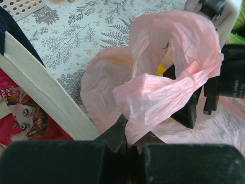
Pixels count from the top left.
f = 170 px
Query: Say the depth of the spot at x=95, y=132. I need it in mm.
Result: Approximately 168 mm.
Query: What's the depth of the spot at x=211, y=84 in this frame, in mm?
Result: The spot at x=211, y=84 sits about 182 mm away.
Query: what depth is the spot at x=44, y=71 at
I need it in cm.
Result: 16.4 cm.
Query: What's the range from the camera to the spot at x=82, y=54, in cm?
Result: Approximately 41.6 cm.
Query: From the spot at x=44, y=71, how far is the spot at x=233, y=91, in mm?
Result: About 202 mm, straight-line.
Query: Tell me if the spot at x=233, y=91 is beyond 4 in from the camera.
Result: Yes.
